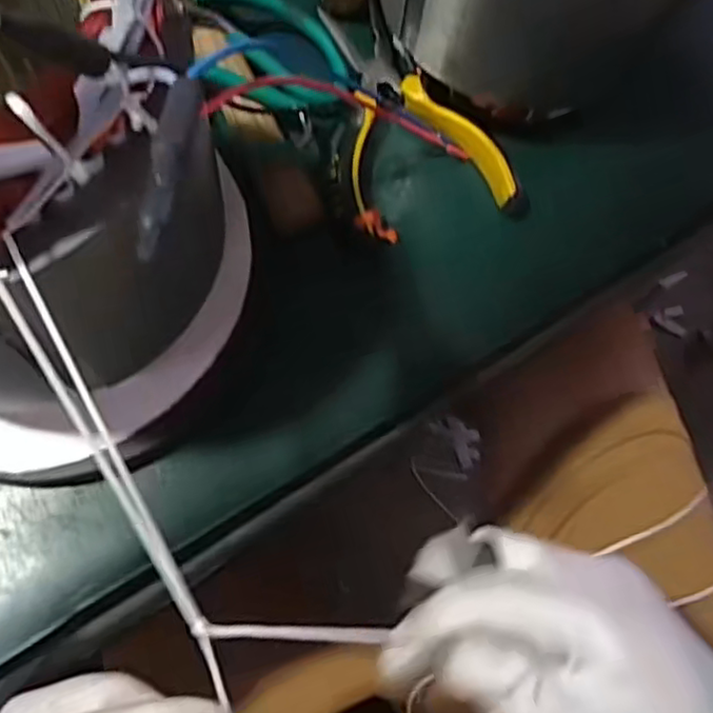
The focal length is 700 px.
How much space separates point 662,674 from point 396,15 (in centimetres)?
30.8

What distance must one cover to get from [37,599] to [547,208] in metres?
0.30

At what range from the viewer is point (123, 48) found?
16.7 centimetres

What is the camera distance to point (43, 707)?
0.21 m

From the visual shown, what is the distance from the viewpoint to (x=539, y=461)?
1.740 ft

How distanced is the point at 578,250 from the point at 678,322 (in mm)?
994

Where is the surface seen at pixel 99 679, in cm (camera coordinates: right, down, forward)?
(-8.0, 9.6, 22.0)

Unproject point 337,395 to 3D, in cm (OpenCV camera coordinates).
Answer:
(-1.0, 1.5, 33.2)

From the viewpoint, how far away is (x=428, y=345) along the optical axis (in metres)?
0.34

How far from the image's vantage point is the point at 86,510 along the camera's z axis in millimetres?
301

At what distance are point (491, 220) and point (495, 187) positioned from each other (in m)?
0.02

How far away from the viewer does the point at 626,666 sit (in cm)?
24.3

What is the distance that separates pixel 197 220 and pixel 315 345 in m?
0.09

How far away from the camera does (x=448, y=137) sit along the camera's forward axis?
35.9cm

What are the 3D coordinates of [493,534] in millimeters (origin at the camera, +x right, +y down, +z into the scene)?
(50, 63, 273)

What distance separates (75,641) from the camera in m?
0.29

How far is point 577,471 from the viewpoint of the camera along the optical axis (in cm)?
50.6

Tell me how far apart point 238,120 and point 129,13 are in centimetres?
17.6
